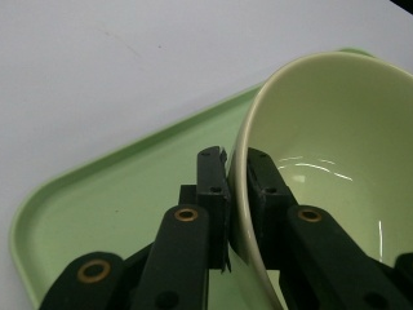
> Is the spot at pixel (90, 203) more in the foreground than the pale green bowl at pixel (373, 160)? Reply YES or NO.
NO
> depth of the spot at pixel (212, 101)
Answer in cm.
24.2 cm
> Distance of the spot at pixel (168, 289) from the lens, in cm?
4.8 cm
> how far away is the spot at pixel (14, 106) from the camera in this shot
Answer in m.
0.199 m
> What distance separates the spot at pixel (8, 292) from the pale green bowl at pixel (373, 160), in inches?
7.6 in
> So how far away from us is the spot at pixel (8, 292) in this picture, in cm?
13.8 cm
